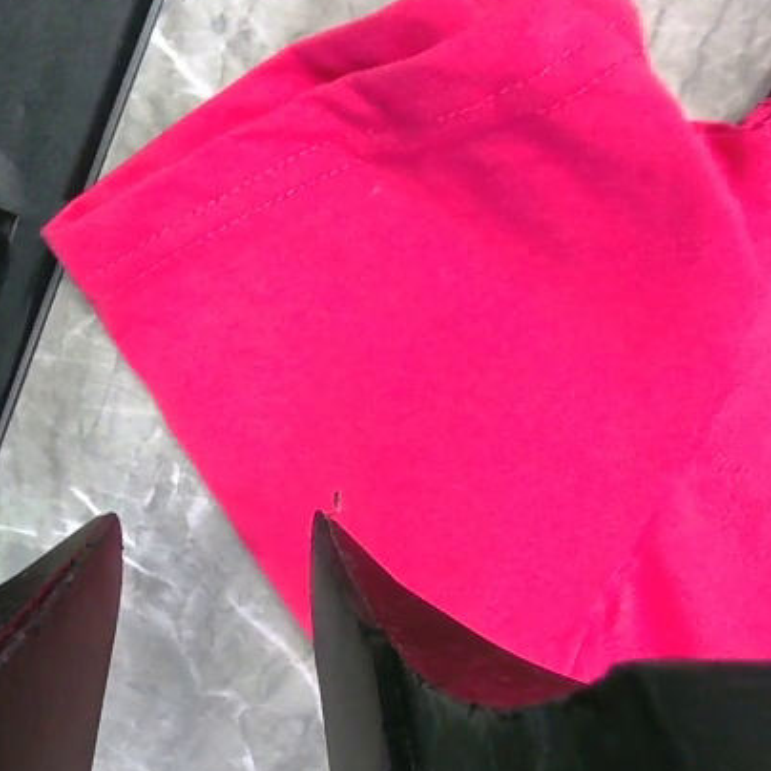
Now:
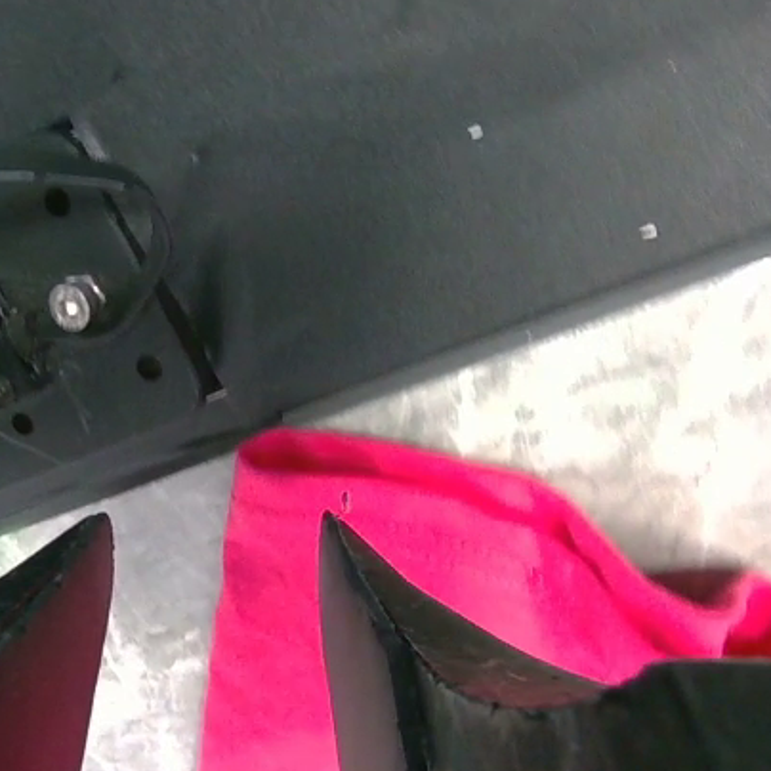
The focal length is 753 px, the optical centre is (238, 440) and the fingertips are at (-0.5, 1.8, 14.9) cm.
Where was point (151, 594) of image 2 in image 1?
[116, 464]
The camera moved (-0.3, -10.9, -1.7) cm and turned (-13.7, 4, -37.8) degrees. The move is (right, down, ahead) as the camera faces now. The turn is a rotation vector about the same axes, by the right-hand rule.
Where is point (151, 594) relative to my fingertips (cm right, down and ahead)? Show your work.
In image 1: (116, 464)
Lens distortion: small
With the camera's turn undone = (116, 464) rotated by (13.7, -4, 37.8) degrees = (131, 192)
Shift in y = 192 - 594 = -402 px
Pixels from centre = 192 - 440 = -248 px
Depth = (focal length · move down - pixels from centre · move ahead) / shift = (753 · (-10.9) - (-248) · (-1.7)) / (-402) = (-8207.7 - 421.6) / (-402) = -8629.3 / (-402) = 21.5 cm
Right of the camera = (x - centre x) · depth / focal length = (151 - 238) · 21.5 / 753 = -2.5 cm
Down from the camera = (y - centre y) · depth / focal length = (594 - 440) · 21.5 / 753 = 4.4 cm
Offset = (right, down, depth) - fingertips = (-2.5, 4.4, 21.5) - (-0.5, 1.8, 14.9) = (-2.0, 2.6, 6.6) cm
Between the fingers? no
